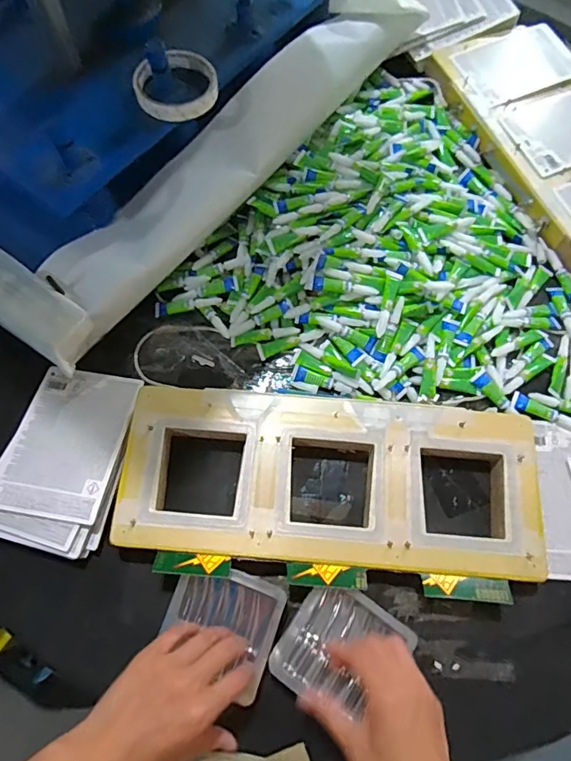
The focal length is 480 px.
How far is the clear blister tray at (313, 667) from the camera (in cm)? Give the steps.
Edge pixels: (370, 599), (297, 696)
True size ≈ 11.2 cm
Size in pixels = √((370 − 297)² + (696 − 599)²) = 121 px
Depth = focal length × true size / size in pixels = 480 × 11.2 / 121 = 44.4 cm
